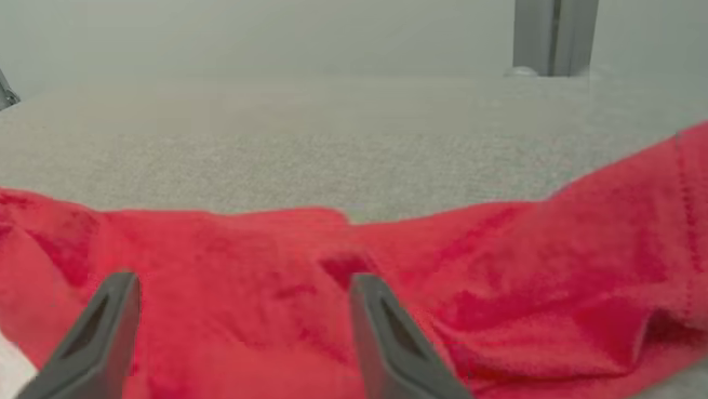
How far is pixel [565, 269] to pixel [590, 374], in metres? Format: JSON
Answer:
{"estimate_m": 0.033}
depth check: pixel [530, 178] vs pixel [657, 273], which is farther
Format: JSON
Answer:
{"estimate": "pixel [530, 178]"}
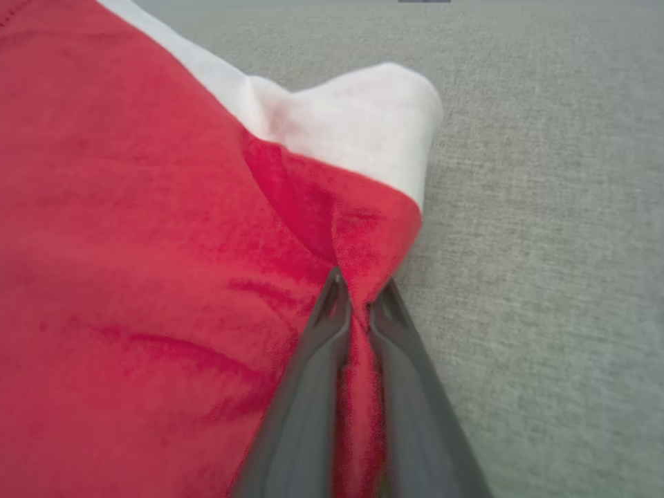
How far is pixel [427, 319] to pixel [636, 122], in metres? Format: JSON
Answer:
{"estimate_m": 0.106}
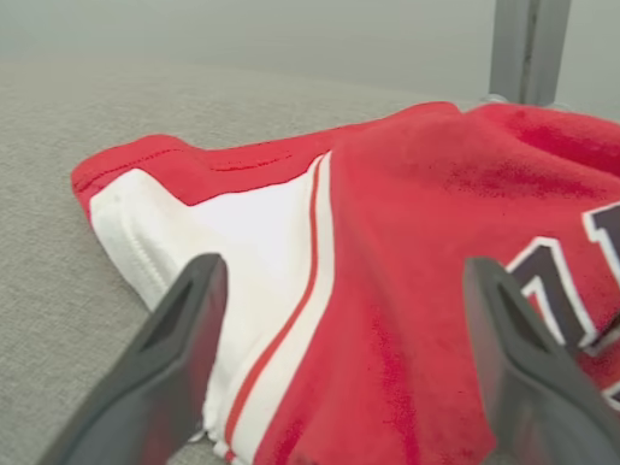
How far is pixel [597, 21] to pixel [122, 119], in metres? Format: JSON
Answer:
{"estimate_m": 0.478}
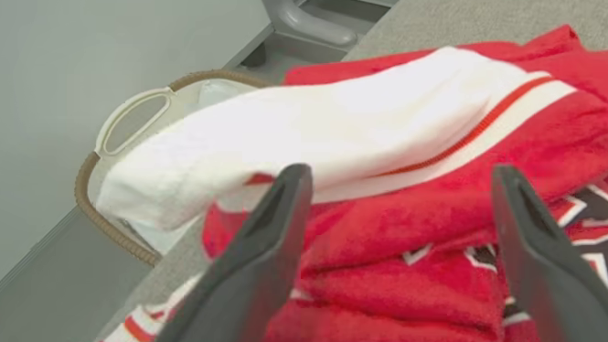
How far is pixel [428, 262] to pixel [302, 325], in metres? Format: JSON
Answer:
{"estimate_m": 0.036}
